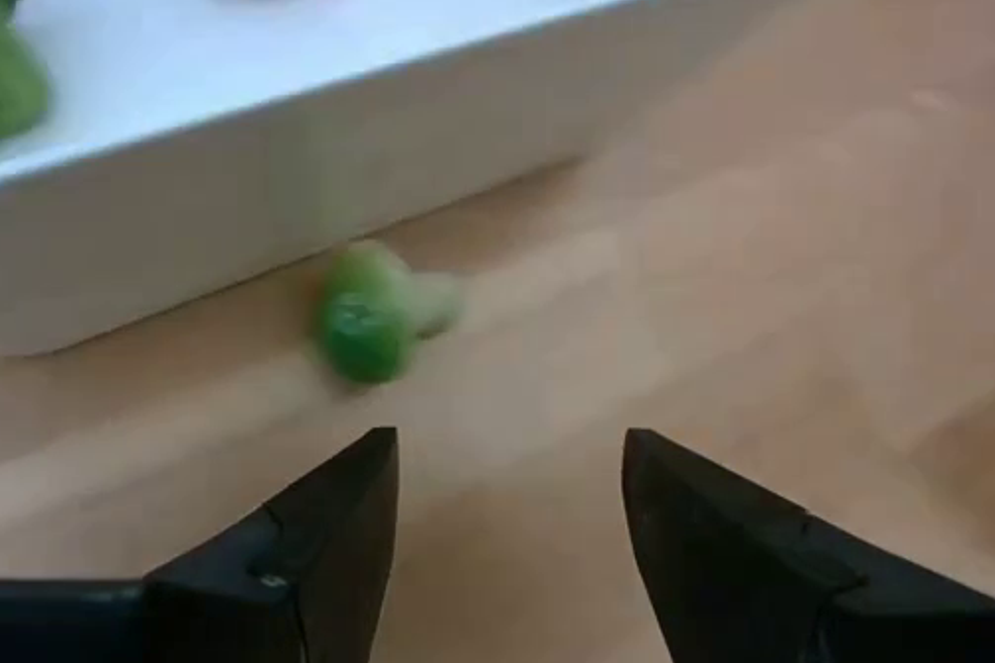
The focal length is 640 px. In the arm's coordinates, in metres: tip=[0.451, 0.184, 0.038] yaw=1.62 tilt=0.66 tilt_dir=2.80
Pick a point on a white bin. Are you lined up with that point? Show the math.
White bin: at (250, 145)
Going straight down, the gripper lands at: (424, 475)
Gap right in the picture ≈ -0.043 m
Gap up in the picture ≈ 0.035 m
Picture right, in the arm's axes = (cos(yaw), sin(yaw)) = (cos(1.62), sin(1.62)) = (-0.049, 0.999)
Picture up, in the arm's axes = (-sin(yaw), cos(yaw)) = (-0.999, -0.049)
Move = gap right × picture right + gap up × picture up = -0.043 × (-0.049, 0.999) + 0.035 × (-0.999, -0.049) = (-0.033, -0.045) m
Target = tip + move = (0.451, 0.184) + (-0.033, -0.045) = (0.418, 0.139) m
Length of the move = √((-0.033)² + (-0.045)²) = 0.056 m
Lined up (within 0.02 m)? 0.056 ≥ 0.02, so no
